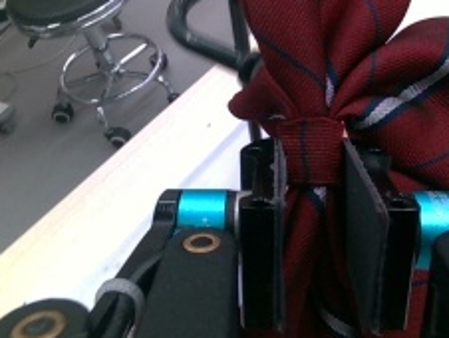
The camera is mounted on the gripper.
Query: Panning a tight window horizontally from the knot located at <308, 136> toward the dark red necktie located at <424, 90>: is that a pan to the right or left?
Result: Right
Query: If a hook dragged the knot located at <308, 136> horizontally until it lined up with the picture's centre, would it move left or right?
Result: Left
